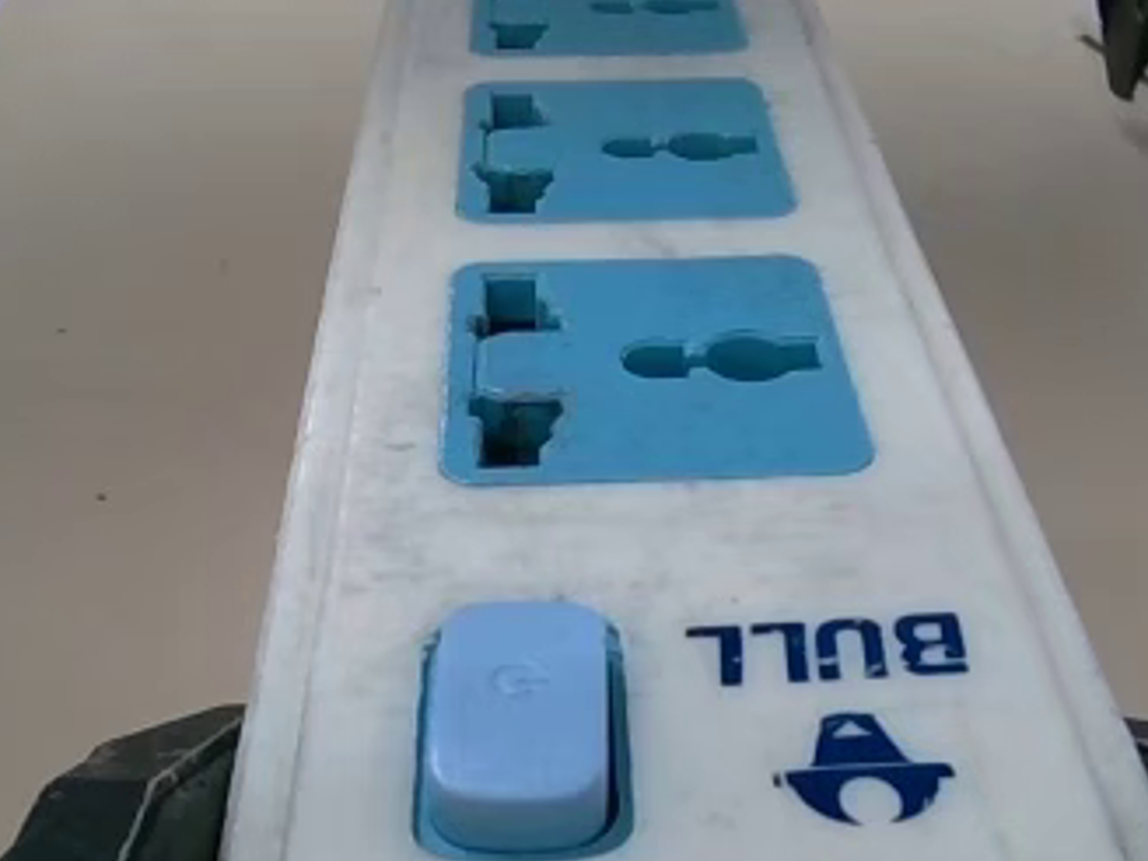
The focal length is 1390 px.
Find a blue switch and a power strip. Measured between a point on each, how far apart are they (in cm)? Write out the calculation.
Blue switch: at (519, 712), depth ≈ 7.7 cm
Power strip: at (698, 859), depth ≈ 7.4 cm
Gap across the image ≈ 1.2 cm
Depth gap = 7.7 - 7.4 = 0.3 cm
Total distance = √(gap across the image² + depth gap²) = √(1.2² + 0.3²) = 1.2 cm
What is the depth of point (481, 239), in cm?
12.4
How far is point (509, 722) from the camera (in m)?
0.076
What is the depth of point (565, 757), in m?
0.075
